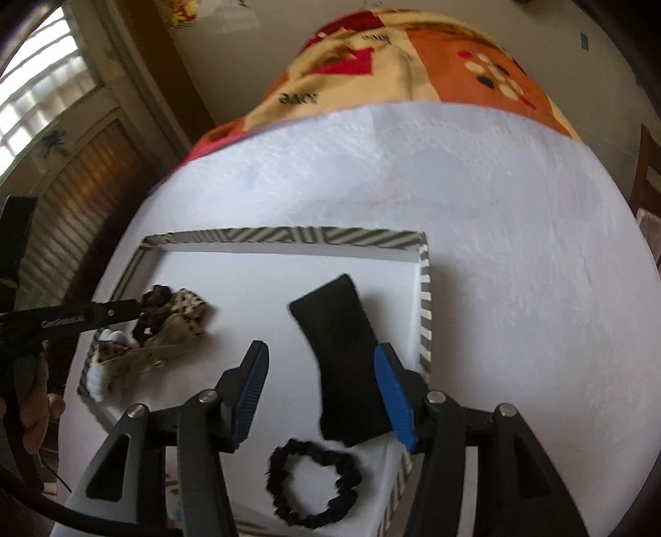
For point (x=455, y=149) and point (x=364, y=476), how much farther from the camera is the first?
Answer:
8 centimetres.
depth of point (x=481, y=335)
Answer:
16 centimetres.
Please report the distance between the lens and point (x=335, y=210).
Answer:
23 centimetres.
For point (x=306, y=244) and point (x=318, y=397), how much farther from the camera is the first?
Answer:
5 centimetres.
